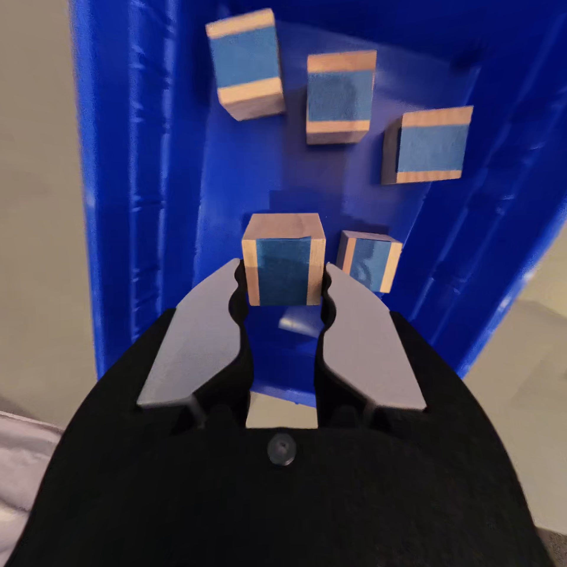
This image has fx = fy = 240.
Along the optical axis, what's the offset from the spot at (401, 157) to the spot at (58, 259)?
1. 3.8 inches
2. 8.4 inches
1
How far into the scene is the spot at (28, 131), counting from the camera?
1. 8.1 inches
2. 13.8 inches
1
Work out which of the spot at (220, 496) and the spot at (282, 151) is closer to the camera.
1. the spot at (282, 151)
2. the spot at (220, 496)
2
What distance separates the spot at (28, 131) from the spot at (58, 259)?
1. 21.0 inches
2. 9.8 inches
3. 45.2 inches
4. 4.5 inches
4
Estimate the real-world distance between the spot at (401, 157) and the spot at (125, 256).
1. 3.2 inches
2. 7.2 inches
3. 4.8 inches
4. 2.1 inches
2
distance camera the spot at (125, 256)
1. 16.0 inches
2. 5.8 inches
3. 26.6 inches
4. 9.6 inches
2
Depth reading at the spot at (145, 220)?
1. 3.3 inches
2. 6.1 inches
2
